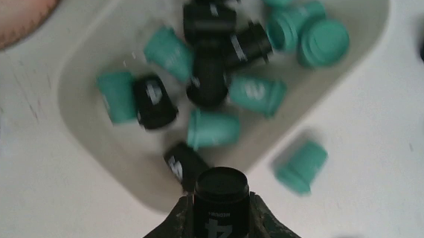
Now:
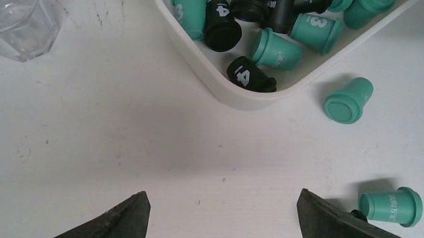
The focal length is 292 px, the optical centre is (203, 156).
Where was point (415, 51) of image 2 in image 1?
[390, 83]
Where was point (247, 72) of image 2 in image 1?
[179, 164]
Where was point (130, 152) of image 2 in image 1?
out of view
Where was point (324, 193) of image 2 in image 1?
out of view
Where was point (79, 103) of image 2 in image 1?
[36, 201]
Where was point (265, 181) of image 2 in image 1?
out of view
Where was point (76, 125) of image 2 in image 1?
[38, 222]
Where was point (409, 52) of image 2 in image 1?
[382, 85]
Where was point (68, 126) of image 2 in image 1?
[32, 224]
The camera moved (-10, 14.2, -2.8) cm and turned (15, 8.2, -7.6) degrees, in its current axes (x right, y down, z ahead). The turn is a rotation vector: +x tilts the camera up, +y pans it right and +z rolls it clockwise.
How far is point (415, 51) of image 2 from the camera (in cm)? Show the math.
Match in image 1: (390, 83)
Lens distortion: small
Without the rotation = (390, 83) rotated by (-15, -8.2, 7.6) degrees = (335, 184)
Shift in y = 184 - 51 = 133 px
Pixels from centre = 184 - 156 = 28 px
Depth = (focal length * move down - pixels from centre * move ahead) / shift = (292 * 14.2 - 28 * (-2.8)) / 133 = (4146.4 - (-78.4)) / 133 = 4224.8 / 133 = 31.8 cm
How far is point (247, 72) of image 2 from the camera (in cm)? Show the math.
Match in image 1: (179, 164)
Lens distortion: small
Without the rotation = (179, 164) rotated by (-15, -8.2, 7.6) degrees = (128, 237)
Shift in y = 237 - 72 = 165 px
Pixels from centre = 237 - 156 = 81 px
Depth = (focal length * move down - pixels from centre * move ahead) / shift = (292 * 14.2 - 81 * (-2.8)) / 165 = (4146.4 - (-226.8)) / 165 = 4373.2 / 165 = 26.5 cm
